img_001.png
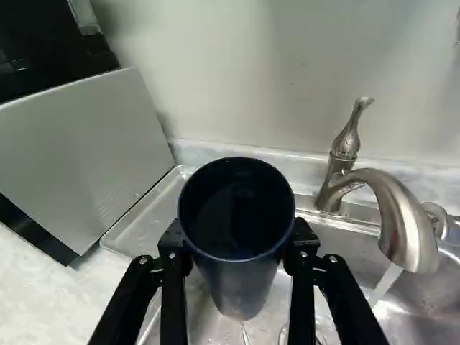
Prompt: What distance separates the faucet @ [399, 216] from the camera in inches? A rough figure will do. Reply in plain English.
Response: Roughly 7 inches from the viewpoint.

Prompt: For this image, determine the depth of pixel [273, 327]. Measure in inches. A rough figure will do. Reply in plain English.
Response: Depth: 17 inches.

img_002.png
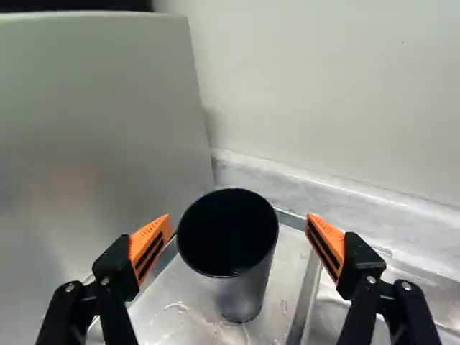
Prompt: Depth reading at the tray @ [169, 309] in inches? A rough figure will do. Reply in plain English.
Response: The depth is 9 inches.

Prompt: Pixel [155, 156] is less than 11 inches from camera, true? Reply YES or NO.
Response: YES

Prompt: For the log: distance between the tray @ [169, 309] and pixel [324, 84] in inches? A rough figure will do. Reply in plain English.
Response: Approximately 15 inches.

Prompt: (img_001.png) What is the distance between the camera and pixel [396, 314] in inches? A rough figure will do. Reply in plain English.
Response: 16 inches.

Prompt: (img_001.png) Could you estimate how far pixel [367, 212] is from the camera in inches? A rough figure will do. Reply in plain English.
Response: I'd estimate 16 inches.

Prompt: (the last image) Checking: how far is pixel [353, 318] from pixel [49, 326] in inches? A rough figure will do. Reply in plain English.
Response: I'd say 6 inches.

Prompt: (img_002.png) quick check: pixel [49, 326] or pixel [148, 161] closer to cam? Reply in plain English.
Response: Pixel [49, 326] is nearer.

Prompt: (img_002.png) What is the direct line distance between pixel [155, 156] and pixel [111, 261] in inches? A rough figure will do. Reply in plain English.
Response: Straight line: 6 inches.

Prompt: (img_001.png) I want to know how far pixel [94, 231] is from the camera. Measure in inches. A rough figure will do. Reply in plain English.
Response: It's roughly 15 inches from the lens.

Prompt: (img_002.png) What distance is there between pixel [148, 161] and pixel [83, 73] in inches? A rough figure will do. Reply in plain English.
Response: 4 inches

